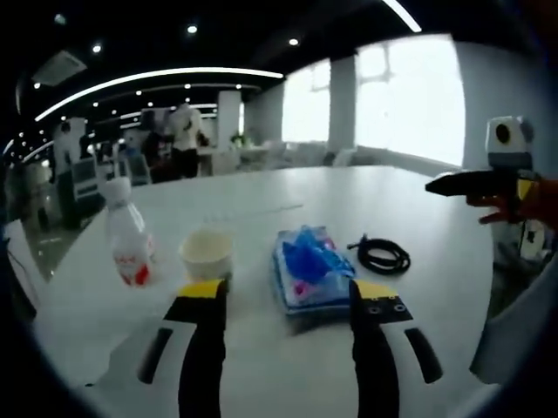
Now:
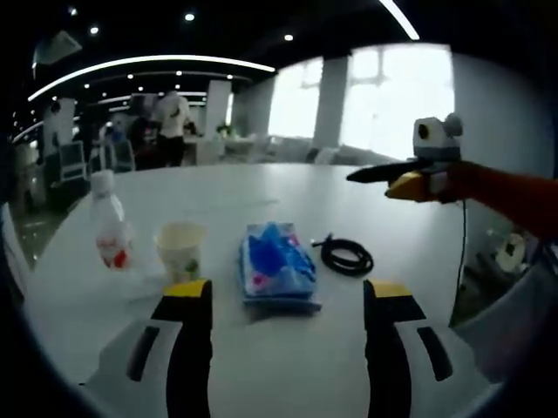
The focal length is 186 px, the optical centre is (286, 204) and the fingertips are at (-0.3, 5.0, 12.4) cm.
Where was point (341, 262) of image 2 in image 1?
[378, 262]
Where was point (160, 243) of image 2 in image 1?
[186, 256]
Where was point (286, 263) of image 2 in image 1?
[330, 269]
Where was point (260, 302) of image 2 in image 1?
[305, 313]
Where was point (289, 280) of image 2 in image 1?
[335, 286]
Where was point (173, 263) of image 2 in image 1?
[204, 277]
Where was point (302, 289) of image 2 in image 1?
[347, 294]
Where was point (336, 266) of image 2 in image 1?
[374, 266]
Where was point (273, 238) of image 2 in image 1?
[308, 242]
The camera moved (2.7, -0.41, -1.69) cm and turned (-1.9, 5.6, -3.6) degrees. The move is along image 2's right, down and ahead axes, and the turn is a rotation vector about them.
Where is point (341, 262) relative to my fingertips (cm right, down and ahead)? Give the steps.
Match in image 1: (378, 262)
Lens distortion: too large to triangulate
Depth ≈ 31.7 cm
Right of the camera ≈ 10.0 cm
Down from the camera ≈ 10.7 cm
Offset = (right, down, depth) - fingertips = (10.0, 10.7, 31.7) - (-0.3, 5.0, 12.4) = (10.3, 5.7, 19.3) cm
Would closing now pinch that exact spot? no
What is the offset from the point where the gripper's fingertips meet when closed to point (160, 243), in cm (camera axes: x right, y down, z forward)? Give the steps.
Match in image 1: (186, 256)
Lens distortion: too large to triangulate
Depth ≈ 20.2 cm
Right of the camera ≈ -16.8 cm
Down from the camera ≈ 5.3 cm
Offset = (right, down, depth) - fingertips = (-16.8, 5.3, 20.2) - (-0.3, 5.0, 12.4) = (-16.5, 0.3, 7.8) cm
Would closing now pinch that exact spot? no
